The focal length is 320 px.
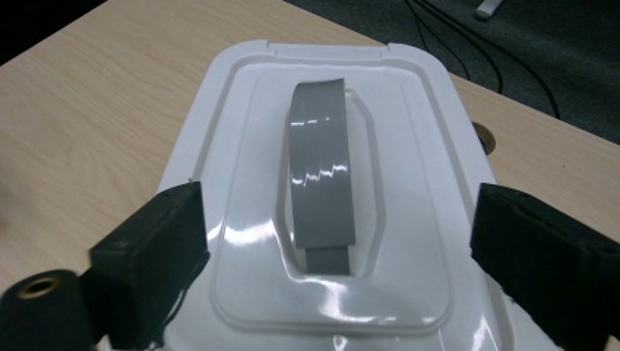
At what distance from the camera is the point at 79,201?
12.78 inches

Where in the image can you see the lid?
(242, 146)

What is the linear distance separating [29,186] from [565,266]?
0.44 metres

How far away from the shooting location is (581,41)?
1.38 metres

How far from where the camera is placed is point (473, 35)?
4.560ft

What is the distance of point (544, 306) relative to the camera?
0.07 meters

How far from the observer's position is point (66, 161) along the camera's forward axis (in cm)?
34.7

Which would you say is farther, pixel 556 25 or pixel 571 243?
pixel 556 25

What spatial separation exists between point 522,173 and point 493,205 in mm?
318

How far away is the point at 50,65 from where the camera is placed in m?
0.42

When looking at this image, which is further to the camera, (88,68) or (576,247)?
(88,68)

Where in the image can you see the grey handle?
[319, 176]

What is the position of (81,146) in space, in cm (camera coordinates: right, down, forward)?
(-25.8, -3.2, 35.6)

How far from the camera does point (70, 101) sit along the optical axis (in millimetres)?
387

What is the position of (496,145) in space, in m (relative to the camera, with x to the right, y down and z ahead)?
(0.213, -0.034, 0.360)

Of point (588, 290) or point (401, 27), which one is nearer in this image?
point (588, 290)

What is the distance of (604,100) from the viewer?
3.996 ft

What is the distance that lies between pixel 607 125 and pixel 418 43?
0.76 meters

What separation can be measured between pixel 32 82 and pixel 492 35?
1.60 meters
